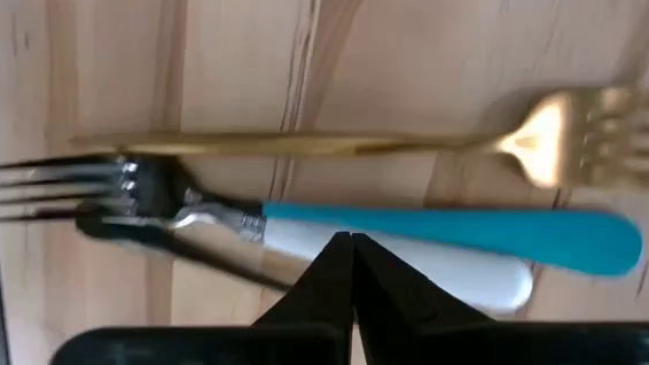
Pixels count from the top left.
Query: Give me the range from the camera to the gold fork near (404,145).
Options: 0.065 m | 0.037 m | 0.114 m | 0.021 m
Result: 0.114 m
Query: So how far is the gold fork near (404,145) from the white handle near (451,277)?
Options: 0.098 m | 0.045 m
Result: 0.045 m
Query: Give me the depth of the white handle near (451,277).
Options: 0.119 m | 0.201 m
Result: 0.119 m
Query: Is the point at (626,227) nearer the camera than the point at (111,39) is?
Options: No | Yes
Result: Yes
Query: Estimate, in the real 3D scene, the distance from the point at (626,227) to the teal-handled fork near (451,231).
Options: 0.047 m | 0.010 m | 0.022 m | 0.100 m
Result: 0.047 m
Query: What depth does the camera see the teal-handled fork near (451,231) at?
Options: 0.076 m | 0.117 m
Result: 0.117 m
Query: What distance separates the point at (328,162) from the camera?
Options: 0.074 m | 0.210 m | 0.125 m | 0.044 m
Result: 0.125 m
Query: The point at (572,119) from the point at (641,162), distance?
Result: 0.022 m.
